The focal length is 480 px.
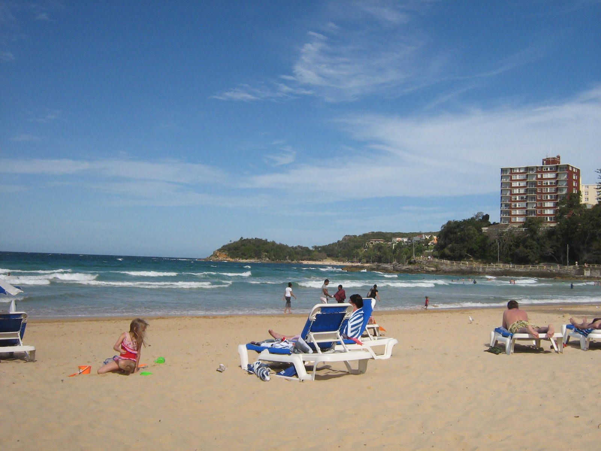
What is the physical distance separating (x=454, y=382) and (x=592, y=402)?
5.14 feet

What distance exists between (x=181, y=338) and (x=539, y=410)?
854 centimetres

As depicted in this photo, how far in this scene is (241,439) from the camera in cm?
409

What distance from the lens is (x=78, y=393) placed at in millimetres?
5527

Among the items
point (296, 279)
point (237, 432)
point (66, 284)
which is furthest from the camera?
point (296, 279)

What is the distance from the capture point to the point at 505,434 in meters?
4.10

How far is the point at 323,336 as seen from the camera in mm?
6777

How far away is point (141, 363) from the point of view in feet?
26.0

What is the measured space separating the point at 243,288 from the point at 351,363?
25.7 m

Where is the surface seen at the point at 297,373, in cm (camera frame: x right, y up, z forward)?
(-4, -199, 641)

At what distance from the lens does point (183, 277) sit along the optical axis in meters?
42.7

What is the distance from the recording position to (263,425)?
4477 mm

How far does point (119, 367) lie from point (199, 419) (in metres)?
2.61

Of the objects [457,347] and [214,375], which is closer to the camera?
[214,375]

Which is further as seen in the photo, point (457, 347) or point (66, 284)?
point (66, 284)

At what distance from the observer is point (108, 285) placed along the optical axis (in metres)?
29.8

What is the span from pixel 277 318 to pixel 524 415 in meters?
12.5

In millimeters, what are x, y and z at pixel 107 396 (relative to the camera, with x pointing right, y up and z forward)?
(-2188, -1940, 5410)

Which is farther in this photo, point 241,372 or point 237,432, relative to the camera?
point 241,372

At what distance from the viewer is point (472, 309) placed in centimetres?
2244

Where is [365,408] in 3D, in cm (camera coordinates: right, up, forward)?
(68, -192, 498)

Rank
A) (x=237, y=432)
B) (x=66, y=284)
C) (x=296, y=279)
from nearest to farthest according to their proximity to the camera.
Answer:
1. (x=237, y=432)
2. (x=66, y=284)
3. (x=296, y=279)

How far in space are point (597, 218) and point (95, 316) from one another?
276 feet
